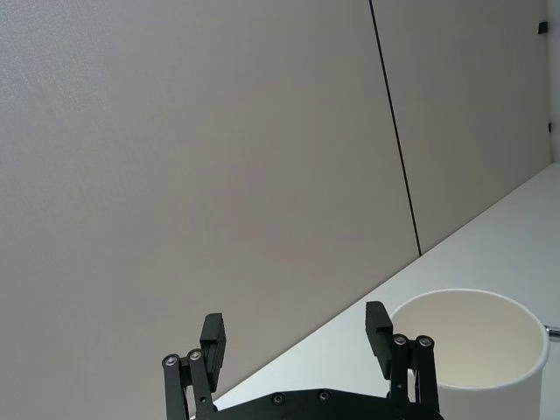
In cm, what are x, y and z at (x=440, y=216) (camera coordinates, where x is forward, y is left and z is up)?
(52.8, -24.4, -1.7)

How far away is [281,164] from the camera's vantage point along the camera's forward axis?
0.38 metres

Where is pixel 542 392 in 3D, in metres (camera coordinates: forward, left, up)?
(0.278, -0.212, -0.152)

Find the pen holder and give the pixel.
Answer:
(472, 350)

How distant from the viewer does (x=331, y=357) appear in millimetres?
380

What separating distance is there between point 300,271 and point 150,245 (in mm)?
174

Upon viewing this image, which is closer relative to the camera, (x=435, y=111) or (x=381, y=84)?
(x=381, y=84)

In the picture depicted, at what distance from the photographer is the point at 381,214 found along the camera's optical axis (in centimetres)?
46.4

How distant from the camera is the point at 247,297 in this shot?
1.228ft

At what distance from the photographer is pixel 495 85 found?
55.2cm

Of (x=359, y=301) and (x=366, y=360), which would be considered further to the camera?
(x=359, y=301)

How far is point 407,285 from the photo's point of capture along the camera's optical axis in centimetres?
45.5

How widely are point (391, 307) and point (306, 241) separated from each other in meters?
0.14

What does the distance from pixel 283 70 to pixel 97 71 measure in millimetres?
179

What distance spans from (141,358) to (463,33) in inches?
23.11

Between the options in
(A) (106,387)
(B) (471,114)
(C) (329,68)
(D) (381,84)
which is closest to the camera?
(A) (106,387)

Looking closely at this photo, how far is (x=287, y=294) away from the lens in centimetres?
40.0

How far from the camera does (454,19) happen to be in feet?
1.59
